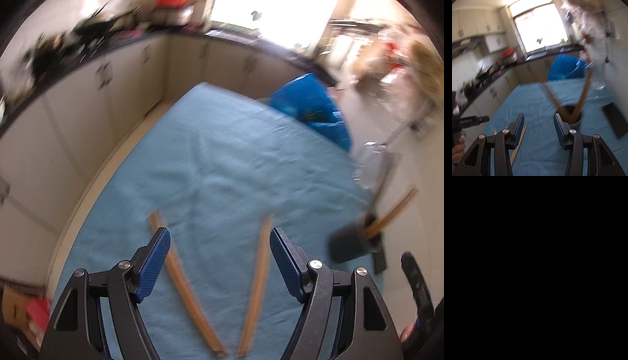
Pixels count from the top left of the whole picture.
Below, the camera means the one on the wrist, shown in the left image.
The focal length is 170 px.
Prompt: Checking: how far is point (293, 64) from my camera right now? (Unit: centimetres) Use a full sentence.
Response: The estimated depth of point (293, 64) from the camera is 98.9 centimetres.

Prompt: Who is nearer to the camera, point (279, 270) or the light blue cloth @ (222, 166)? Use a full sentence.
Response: Between the light blue cloth @ (222, 166) and point (279, 270), the nearer to the camera turns out to be point (279, 270).

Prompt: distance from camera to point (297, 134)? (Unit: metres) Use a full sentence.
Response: Relative to the camera, point (297, 134) sits at a depth of 0.453 metres.

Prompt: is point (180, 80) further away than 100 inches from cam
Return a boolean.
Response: False

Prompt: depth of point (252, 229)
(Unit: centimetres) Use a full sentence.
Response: Point (252, 229) sits 26.4 centimetres from the camera.

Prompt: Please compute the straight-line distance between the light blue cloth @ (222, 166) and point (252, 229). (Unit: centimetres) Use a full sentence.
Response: The direct distance between the light blue cloth @ (222, 166) and point (252, 229) works out to 12.8 centimetres.

